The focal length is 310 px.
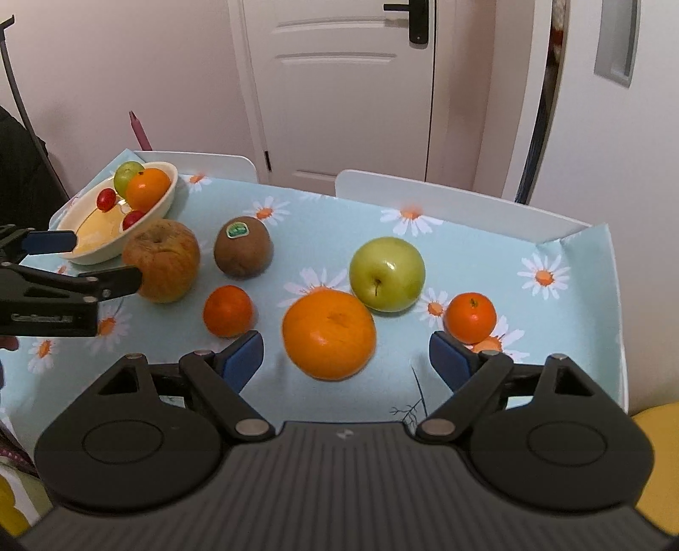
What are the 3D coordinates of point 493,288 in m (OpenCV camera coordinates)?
(0.127, 0.023, 0.246)

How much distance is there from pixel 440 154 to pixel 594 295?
1059 millimetres

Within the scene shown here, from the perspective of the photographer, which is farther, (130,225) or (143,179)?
(143,179)

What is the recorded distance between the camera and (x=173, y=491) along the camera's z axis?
0.035 meters

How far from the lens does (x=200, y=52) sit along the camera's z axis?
3.077 ft

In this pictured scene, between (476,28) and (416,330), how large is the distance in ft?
3.383

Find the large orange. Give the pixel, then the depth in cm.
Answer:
[329,334], 17.8 cm

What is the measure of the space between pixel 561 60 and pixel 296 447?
0.356 metres

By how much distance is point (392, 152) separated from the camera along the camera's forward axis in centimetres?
122.2

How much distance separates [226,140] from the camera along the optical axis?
126.9cm

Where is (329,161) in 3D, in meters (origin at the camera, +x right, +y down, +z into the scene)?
(-0.060, -0.447, 1.373)

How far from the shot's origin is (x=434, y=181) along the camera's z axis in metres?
1.238

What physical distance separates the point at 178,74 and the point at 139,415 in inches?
48.62

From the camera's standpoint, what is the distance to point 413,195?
0.996 feet

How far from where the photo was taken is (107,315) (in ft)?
0.793

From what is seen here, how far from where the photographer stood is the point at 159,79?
2.704 ft

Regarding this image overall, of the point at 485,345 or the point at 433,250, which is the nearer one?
the point at 485,345
